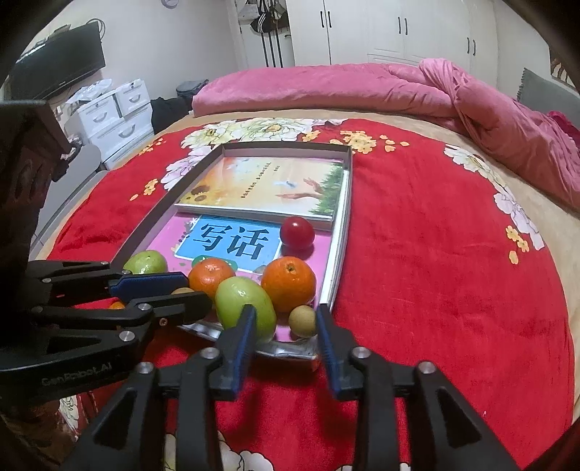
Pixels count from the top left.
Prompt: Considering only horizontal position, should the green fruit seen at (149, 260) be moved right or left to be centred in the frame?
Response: Right

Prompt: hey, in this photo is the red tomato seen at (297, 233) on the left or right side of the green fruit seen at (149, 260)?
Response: Right

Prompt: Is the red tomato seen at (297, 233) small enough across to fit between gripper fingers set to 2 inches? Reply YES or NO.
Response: YES

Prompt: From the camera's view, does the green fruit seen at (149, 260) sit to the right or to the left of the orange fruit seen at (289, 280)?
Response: Left

